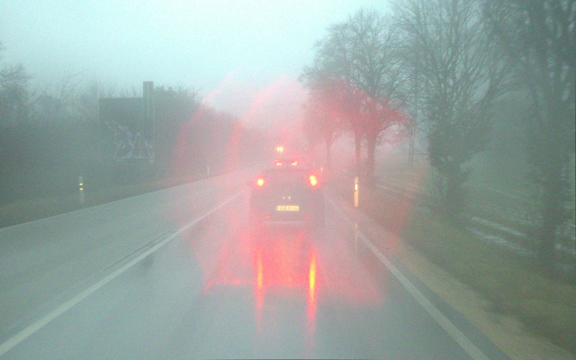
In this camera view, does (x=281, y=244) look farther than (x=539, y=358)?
Yes

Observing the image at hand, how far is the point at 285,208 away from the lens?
2137 centimetres

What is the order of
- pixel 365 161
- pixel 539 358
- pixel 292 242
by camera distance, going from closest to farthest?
1. pixel 539 358
2. pixel 292 242
3. pixel 365 161

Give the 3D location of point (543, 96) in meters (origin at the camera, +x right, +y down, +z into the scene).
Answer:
(5.70, -1.75, 22.79)

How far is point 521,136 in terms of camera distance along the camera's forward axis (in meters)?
23.1

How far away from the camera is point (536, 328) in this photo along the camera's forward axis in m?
9.76

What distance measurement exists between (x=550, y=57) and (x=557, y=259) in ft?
14.4

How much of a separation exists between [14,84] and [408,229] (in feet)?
177

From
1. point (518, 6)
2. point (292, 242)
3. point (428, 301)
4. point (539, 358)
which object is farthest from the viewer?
point (292, 242)

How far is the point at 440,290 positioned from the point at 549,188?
36.5 feet

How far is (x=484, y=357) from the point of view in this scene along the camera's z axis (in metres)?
8.18

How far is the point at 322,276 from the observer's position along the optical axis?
2123 centimetres

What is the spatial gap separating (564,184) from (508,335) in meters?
14.1

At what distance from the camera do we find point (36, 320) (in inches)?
391

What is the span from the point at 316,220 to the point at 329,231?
0.36m

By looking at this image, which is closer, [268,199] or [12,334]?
[12,334]

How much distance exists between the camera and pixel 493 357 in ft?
26.4

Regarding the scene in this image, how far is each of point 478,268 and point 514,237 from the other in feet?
28.9

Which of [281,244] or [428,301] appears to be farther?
[281,244]

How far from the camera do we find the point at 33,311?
10.3m

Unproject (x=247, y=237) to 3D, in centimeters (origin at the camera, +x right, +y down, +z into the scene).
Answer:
(-80, 126, 2134)

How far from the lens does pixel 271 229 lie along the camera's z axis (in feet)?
70.1

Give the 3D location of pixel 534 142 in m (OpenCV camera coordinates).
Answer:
(5.53, -0.74, 22.85)
